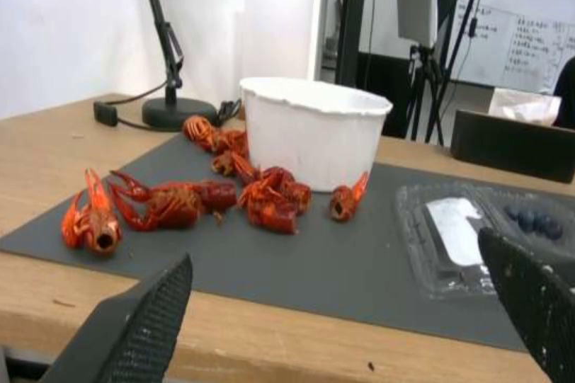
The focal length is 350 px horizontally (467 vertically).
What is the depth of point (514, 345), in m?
0.257
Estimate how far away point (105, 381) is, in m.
0.070
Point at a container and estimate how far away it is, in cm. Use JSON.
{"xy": [317, 129], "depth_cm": 42.7}
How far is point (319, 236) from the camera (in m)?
0.371
